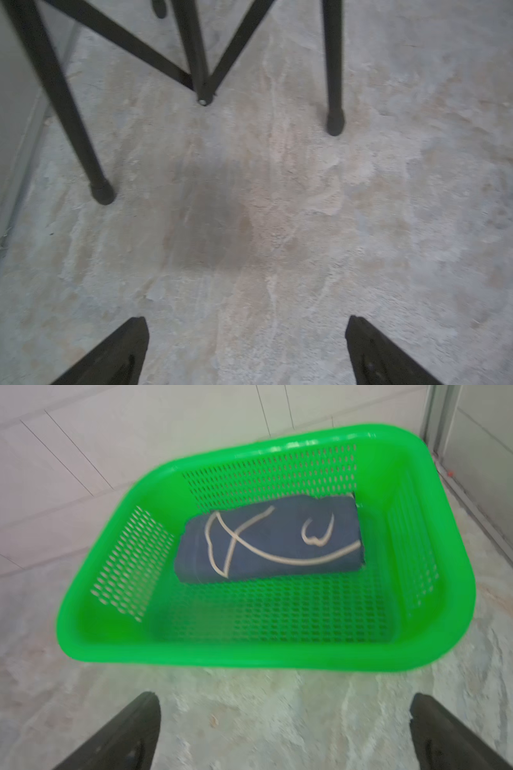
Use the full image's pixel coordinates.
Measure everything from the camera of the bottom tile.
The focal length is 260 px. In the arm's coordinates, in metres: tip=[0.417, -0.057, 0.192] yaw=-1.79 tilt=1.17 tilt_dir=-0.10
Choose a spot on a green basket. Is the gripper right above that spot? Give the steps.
Green basket: pixel (245, 655)
Spot straight below the gripper: (338, 750)
Offset right in the picture ≈ -0.056 m
Offset up in the picture ≈ 0.048 m
Picture right, in the arm's axes = (cos(yaw), sin(yaw)) = (cos(-1.79), sin(-1.79)) = (-0.217, -0.976)
Picture up, in the arm's axes = (-sin(yaw), cos(yaw)) = (0.976, -0.217)
Move = offset right × picture right + offset up × picture up = -0.056 × (-0.217, -0.976) + 0.048 × (0.976, -0.217) = (0.059, 0.044) m
Goal = tip + move = (0.417, -0.057) + (0.059, 0.044) = (0.476, -0.013) m
Distance to move = √(0.059² + 0.044²) = 0.074 m
Lined up (within 0.02 m)? 0.074 ≥ 0.02, so no
